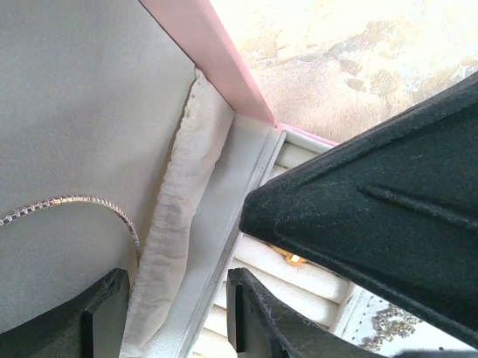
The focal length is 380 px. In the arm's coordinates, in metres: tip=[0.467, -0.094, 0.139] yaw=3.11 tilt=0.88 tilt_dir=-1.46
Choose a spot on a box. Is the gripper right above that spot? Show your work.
Box: at (220, 244)
Going straight down, the gripper lands at: (188, 272)
Gap right in the image: about 0.011 m
Gap up in the image: about 0.010 m
Image right, in the arm's axes = (cos(yaw), sin(yaw)) = (cos(3.11), sin(3.11)) = (-1.000, 0.032)
Image up, in the arm's axes = (-sin(yaw), cos(yaw)) = (-0.032, -1.000)
Move = gap right * image right + gap up * image up = 0.011 * (-1.000, 0.032) + 0.010 * (-0.032, -1.000) = (-0.011, -0.010) m
Goal = tip + move = (0.467, -0.094) + (-0.011, -0.010) = (0.456, -0.104) m
Distance to move = sqrt((-0.011)^2 + (-0.010)^2) = 0.015 m
Lined up (within 0.02 m)? 0.015 < 0.02, so yes
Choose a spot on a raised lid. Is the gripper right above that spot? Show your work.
Raised lid: at (1, 87)
Going straight down, the gripper lands at: (188, 272)
Gap right in the image: about -0.019 m
Gap up in the image: about 0.046 m
Image right, in the arm's axes = (cos(yaw), sin(yaw)) = (cos(3.11), sin(3.11)) = (-1.000, 0.032)
Image up, in the arm's axes = (-sin(yaw), cos(yaw)) = (-0.032, -1.000)
Move = gap right * image right + gap up * image up = -0.019 * (-1.000, 0.032) + 0.046 * (-0.032, -1.000) = (0.018, -0.047) m
Goal = tip + move = (0.467, -0.094) + (0.018, -0.047) = (0.485, -0.141) m
Distance to move = sqrt(0.018^2 + (-0.047)^2) = 0.050 m
Lined up (within 0.02 m)? 0.050 >= 0.02, so no
